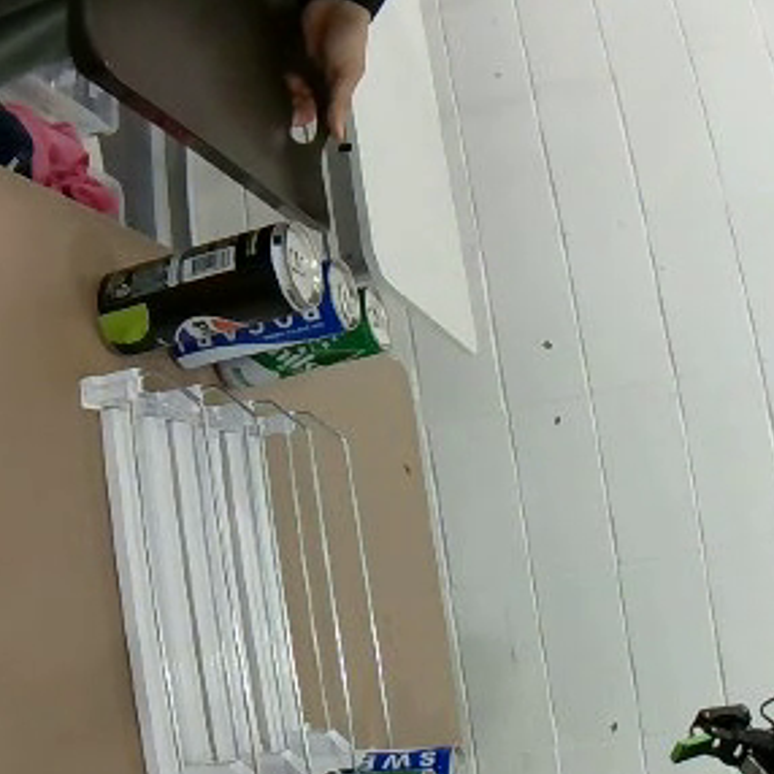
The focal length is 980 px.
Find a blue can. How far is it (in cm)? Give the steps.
Pixel: (204, 342)
Opposite edges: (180, 363), (355, 288)
Size in the image = sqrt((355 - 180)^2 + (363 - 288)^2) = 190 px
Real size: about 13.2 cm
Depth = focal length * real size / size in the image = 980 * 13.2 / 190 = 68.1 cm
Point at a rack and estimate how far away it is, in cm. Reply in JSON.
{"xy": [234, 491], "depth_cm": 71.5}
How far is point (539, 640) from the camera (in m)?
2.15
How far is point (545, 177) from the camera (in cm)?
218.4
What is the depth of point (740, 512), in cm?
205.2
